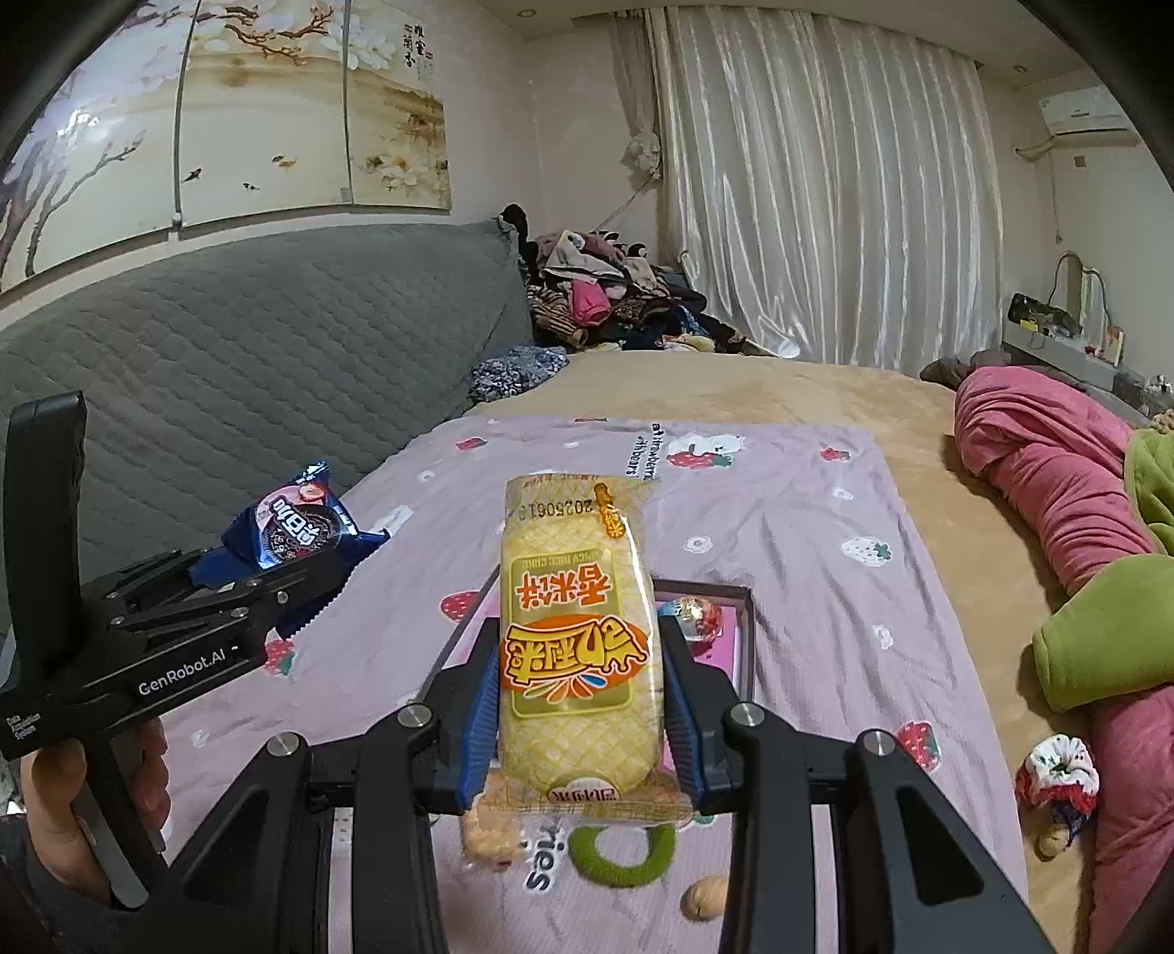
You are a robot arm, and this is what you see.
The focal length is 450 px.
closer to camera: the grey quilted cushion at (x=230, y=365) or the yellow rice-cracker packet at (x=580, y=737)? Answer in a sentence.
In the comparison between the grey quilted cushion at (x=230, y=365) and the yellow rice-cracker packet at (x=580, y=737), the closer to the camera is the yellow rice-cracker packet.
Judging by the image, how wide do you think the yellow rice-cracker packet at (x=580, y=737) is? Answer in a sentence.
The yellow rice-cracker packet at (x=580, y=737) is roughly 37 mm across.
